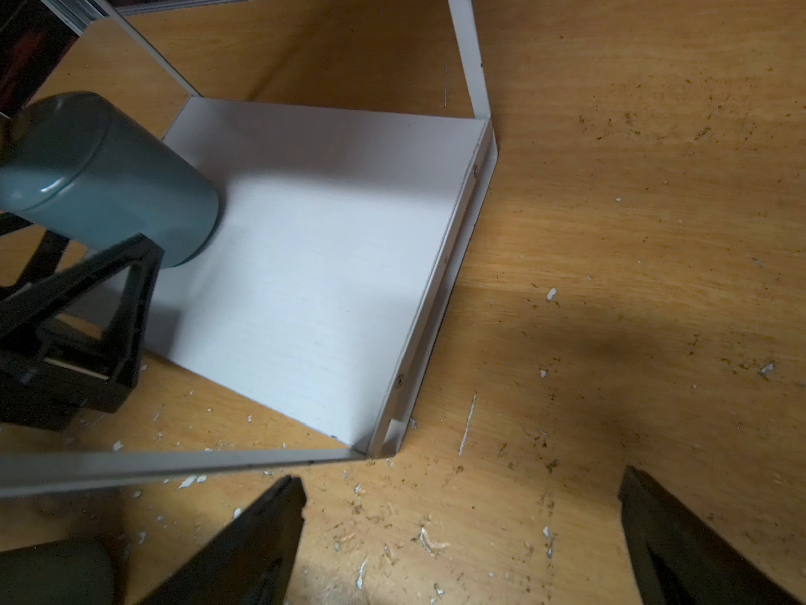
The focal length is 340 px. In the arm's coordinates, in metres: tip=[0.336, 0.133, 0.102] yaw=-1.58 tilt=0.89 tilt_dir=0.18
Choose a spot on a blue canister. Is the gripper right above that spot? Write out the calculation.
Blue canister: pixel (80, 171)
Spot straight below the gripper: (495, 476)
Error right in the picture ≈ -0.185 m
Error up in the picture ≈ 0.126 m
Picture right, in the arm's axes = (cos(yaw), sin(yaw)) = (cos(-1.58), sin(-1.58)) = (-0.009, -1.000)
Picture up, in the arm's axes = (-sin(yaw), cos(yaw)) = (1.000, -0.009)
Move = error right · picture right + error up · picture up = -0.185 · (-0.009, -1.000) + 0.126 · (1.000, -0.009) = (0.128, 0.184) m
Goal = tip + move = (0.336, 0.133) + (0.128, 0.184) = (0.464, 0.317) m
Length of the move = √(0.128² + 0.184²) = 0.224 m
Lined up (within 0.02 m)? 0.224 ≥ 0.02, so no
